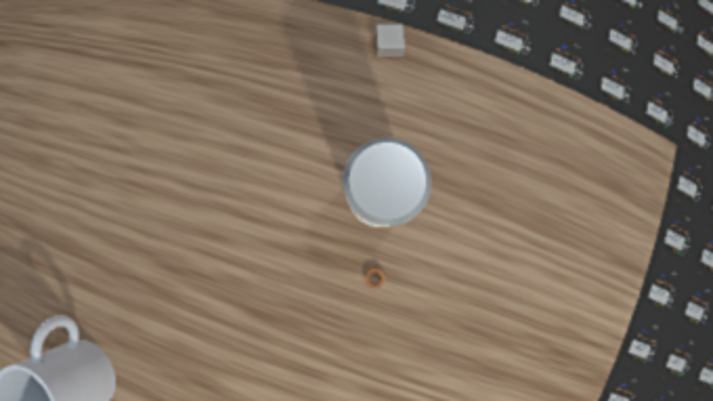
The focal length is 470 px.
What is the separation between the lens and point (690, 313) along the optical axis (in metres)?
1.252

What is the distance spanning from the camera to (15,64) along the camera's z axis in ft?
1.380

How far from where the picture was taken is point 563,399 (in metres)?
0.396

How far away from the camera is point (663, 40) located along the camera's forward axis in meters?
1.304

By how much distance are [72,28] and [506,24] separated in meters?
1.213

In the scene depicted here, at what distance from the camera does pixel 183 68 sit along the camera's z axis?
1.367 feet

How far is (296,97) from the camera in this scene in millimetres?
414

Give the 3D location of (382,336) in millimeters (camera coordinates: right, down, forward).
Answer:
(25, 120, 401)

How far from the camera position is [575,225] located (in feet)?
1.331

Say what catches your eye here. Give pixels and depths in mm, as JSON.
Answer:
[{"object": "can", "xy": [386, 181], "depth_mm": 274}, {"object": "block", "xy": [391, 40], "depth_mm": 393}, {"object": "mug", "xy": [66, 378], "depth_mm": 324}]

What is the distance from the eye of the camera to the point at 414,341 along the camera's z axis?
1.314 feet

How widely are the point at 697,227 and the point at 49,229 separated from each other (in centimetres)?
168.3

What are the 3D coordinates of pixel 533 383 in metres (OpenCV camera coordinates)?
(0.172, 0.165, 0.397)
